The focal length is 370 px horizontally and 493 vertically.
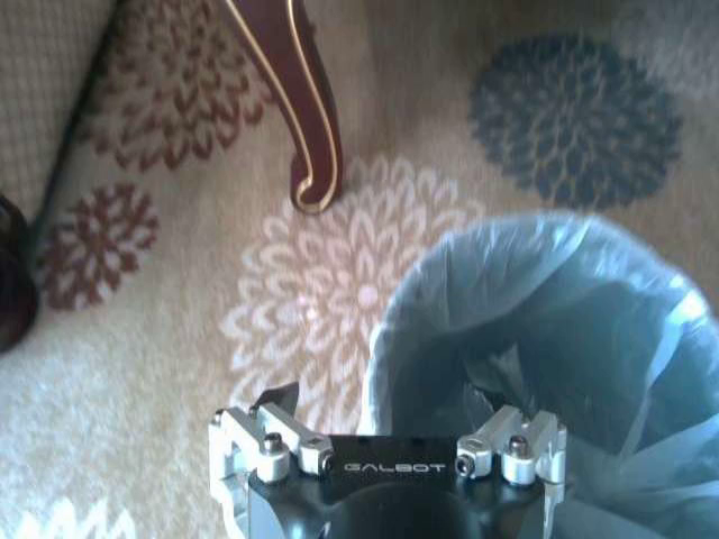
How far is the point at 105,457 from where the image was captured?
520 millimetres

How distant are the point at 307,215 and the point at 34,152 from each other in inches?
19.32

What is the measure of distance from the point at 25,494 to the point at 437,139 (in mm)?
767

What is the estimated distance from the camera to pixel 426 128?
28.20 inches

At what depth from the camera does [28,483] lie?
51.4 cm

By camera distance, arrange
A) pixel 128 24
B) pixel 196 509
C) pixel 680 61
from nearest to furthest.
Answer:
pixel 196 509 < pixel 680 61 < pixel 128 24

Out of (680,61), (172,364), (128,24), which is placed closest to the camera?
(172,364)

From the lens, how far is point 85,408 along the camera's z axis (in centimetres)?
55.5

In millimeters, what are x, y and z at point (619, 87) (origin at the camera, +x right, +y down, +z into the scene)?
(496, -270, 702)

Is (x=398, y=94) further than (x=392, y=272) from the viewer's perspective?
Yes

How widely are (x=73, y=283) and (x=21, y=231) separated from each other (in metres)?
0.098

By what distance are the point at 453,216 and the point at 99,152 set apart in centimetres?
77.6

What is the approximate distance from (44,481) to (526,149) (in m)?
0.854

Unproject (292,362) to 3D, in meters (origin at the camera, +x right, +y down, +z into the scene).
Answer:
(-0.105, 0.099, 0.545)

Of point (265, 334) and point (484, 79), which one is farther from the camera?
point (484, 79)

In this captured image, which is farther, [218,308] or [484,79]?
[484,79]

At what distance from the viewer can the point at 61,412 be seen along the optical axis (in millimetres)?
556

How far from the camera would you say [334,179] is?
66.3 centimetres

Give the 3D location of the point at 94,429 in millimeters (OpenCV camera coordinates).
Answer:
(-398, 174, 539)

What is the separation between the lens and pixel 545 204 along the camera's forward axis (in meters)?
0.616

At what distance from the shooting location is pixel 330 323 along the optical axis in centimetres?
56.8

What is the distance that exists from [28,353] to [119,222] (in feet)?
0.720

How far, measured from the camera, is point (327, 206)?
0.669m
